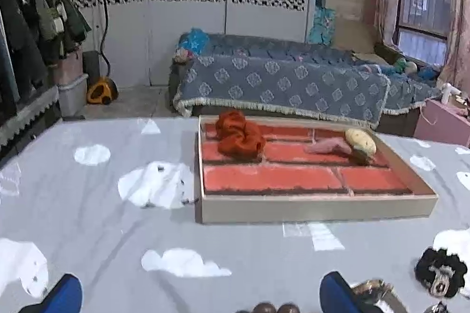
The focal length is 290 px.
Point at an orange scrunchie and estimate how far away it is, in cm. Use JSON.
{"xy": [239, 138], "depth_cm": 44.1}
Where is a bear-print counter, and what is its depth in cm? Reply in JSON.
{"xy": [104, 210], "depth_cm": 33.0}
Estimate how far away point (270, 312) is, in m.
0.211
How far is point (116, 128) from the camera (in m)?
0.528
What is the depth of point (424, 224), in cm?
31.2
